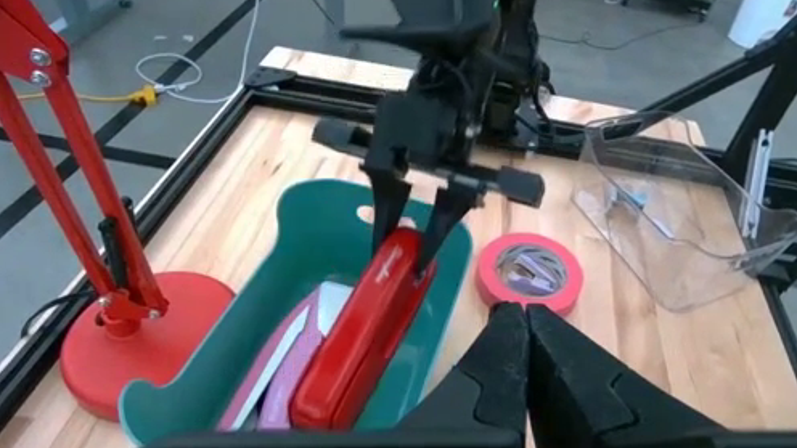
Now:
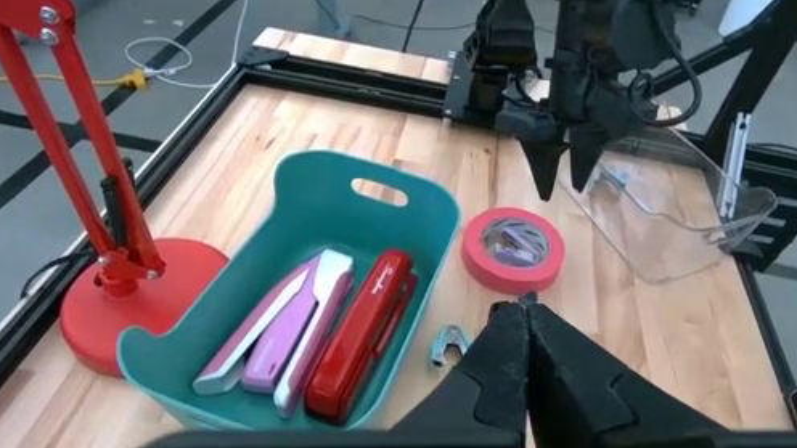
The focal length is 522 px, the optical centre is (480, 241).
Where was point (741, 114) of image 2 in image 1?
[763, 131]
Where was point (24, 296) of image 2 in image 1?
[25, 335]
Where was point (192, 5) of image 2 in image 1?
[202, 20]
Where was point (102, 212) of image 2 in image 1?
[100, 251]
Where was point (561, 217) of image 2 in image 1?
[578, 242]
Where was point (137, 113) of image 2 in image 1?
[147, 130]
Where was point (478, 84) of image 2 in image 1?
[490, 102]
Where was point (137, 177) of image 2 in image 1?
[138, 212]
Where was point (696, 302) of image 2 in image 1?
[721, 330]
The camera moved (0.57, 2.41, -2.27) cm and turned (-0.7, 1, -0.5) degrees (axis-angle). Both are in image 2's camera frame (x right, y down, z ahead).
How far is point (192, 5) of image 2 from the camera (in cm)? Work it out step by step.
In image 1: (202, 20)
Lens distortion: small
With the camera's turn undone = (202, 20) rotated by (0.7, -1, 0.5) degrees = (191, 8)
Shift in y = 8 - 5 = 3 px, too small to triangulate
Estimated depth ~ 267.0 cm
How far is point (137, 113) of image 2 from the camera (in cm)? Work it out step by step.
In image 1: (147, 130)
Lens distortion: small
With the camera's turn undone = (147, 130) rotated by (0.7, -1, 0.5) degrees = (134, 119)
Shift in y = 119 - 113 = 6 px, too small to triangulate
Estimated depth ~ 201.6 cm
